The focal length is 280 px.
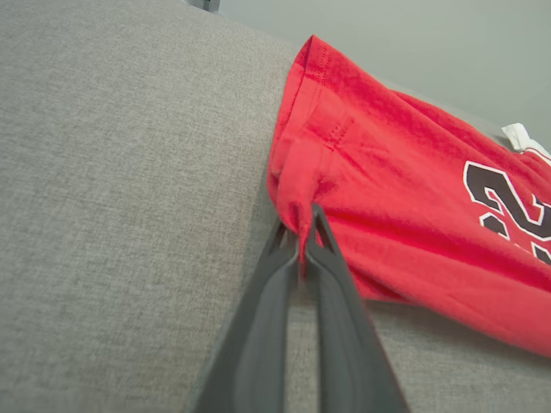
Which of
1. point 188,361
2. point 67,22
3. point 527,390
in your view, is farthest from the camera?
point 67,22

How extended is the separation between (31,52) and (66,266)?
133 millimetres

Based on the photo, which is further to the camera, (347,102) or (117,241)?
(347,102)

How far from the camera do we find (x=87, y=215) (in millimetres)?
113

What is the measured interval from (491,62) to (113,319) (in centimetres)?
73.1

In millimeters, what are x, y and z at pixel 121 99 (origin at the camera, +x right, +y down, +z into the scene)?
(-81, -57, 150)

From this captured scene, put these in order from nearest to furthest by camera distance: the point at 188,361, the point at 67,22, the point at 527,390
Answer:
the point at 188,361, the point at 527,390, the point at 67,22

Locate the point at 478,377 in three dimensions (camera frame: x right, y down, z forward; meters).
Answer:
(0.095, 0.080, 0.125)

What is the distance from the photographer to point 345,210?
0.439ft

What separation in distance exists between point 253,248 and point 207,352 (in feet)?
0.14

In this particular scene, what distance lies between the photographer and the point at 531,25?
1.514 feet

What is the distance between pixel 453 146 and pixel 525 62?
0.54 metres

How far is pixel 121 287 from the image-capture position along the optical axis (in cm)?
10.3

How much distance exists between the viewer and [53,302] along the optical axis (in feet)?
0.31

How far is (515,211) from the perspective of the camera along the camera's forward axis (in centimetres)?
19.5

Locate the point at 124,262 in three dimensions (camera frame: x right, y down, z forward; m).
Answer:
(-0.056, 0.021, 0.108)

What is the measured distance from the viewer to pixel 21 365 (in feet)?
0.28

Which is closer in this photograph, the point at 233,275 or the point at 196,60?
the point at 233,275

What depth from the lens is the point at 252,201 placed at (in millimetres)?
136

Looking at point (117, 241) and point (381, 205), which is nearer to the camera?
point (117, 241)

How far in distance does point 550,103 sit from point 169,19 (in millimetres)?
795

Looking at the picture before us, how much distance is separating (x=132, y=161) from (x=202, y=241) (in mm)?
51

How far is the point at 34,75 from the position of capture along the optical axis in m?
0.14
